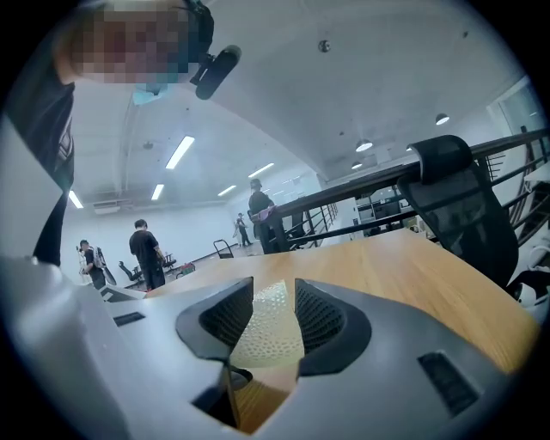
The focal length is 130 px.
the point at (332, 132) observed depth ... 130.7 in
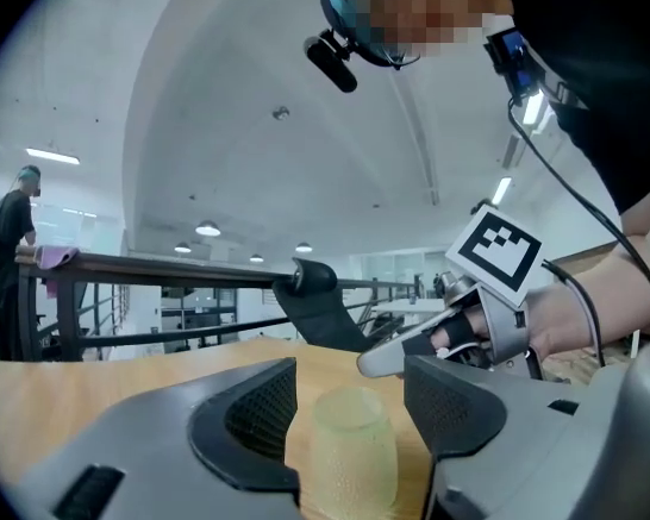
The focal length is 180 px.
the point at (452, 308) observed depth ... 4.3 in
